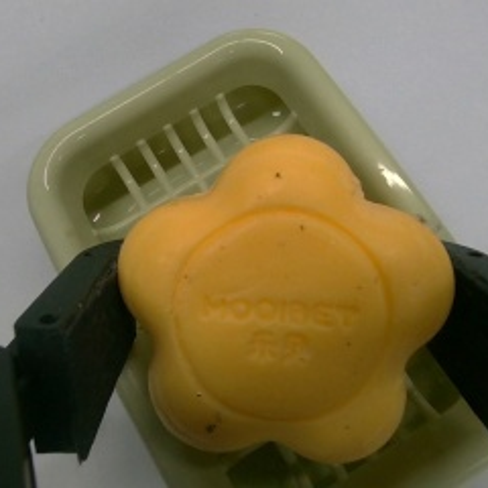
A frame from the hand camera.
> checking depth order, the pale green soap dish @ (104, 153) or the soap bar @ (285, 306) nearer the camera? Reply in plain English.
Of the soap bar @ (285, 306) and the pale green soap dish @ (104, 153), the one nearer the lens is the soap bar.
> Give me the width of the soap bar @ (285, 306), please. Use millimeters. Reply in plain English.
Side to side, the width of the soap bar @ (285, 306) is about 54 millimeters.
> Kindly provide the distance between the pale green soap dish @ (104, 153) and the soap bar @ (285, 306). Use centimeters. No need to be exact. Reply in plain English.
The direct distance between the pale green soap dish @ (104, 153) and the soap bar @ (285, 306) works out to 8 centimeters.
